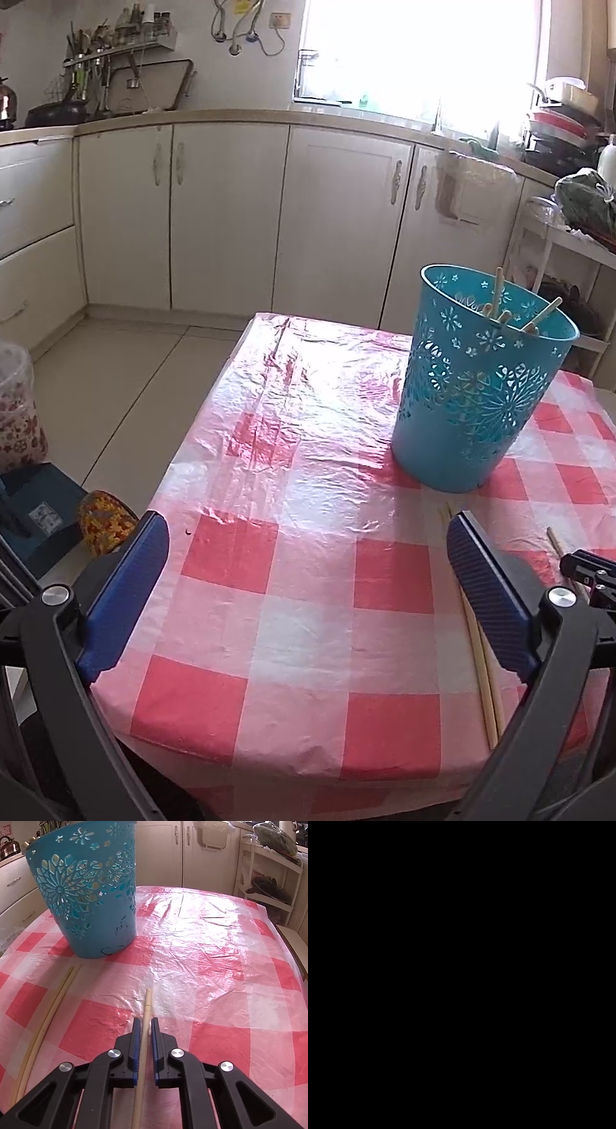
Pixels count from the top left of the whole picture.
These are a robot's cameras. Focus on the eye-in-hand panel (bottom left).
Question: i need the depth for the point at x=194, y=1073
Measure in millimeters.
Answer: Around 61 mm.

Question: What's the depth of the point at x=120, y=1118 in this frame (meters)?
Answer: Around 0.075 m.

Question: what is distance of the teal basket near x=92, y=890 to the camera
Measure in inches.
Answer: Around 4.8 in.

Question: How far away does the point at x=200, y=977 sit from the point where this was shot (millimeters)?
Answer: Around 162 mm.

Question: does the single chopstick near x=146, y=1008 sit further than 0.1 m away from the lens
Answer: Yep.

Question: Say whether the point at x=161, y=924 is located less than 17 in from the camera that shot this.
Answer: Yep.

